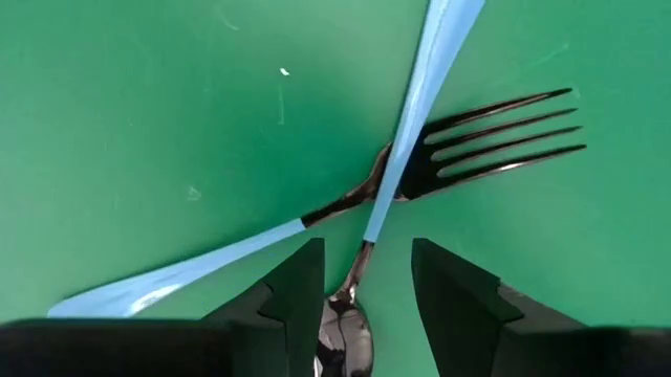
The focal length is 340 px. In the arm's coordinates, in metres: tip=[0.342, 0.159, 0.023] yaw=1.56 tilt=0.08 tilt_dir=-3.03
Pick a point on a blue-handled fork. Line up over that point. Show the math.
Blue-handled fork: pixel (421, 174)
Where the gripper would land: (365, 220)
Offset right in the image ≈ 0.020 m
Offset up in the image ≈ 0.018 m
Image right, in the arm's axes = (cos(yaw), sin(yaw)) = (cos(1.56), sin(1.56)) = (0.011, 1.000)
Image up, in the arm's axes = (-sin(yaw), cos(yaw)) = (-1.000, 0.011)
Move = offset right × image right + offset up × image up = 0.020 × (0.011, 1.000) + 0.018 × (-1.000, 0.011) = (-0.018, 0.020) m
Target = tip + move = (0.342, 0.159) + (-0.018, 0.020) = (0.324, 0.179) m
Length of the move = √((-0.018)² + 0.020²) = 0.027 m
Lined up before the move (within 0.02 m)? 0.027 ≥ 0.02, so no
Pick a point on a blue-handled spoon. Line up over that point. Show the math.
Blue-handled spoon: pixel (420, 105)
Where the gripper would land: (365, 220)
Offset right in the image ≈ 0.019 m
Offset up in the image ≈ 0.043 m
Image right, in the arm's axes = (cos(yaw), sin(yaw)) = (cos(1.56), sin(1.56)) = (0.011, 1.000)
Image up, in the arm's axes = (-sin(yaw), cos(yaw)) = (-1.000, 0.011)
Move = offset right × image right + offset up × image up = 0.019 × (0.011, 1.000) + 0.043 × (-1.000, 0.011) = (-0.043, 0.019) m
Target = tip + move = (0.342, 0.159) + (-0.043, 0.019) = (0.299, 0.178) m
Length of the move = √((-0.043)² + 0.019²) = 0.047 m
Lined up before the move (within 0.02 m)? 0.047 ≥ 0.02, so no
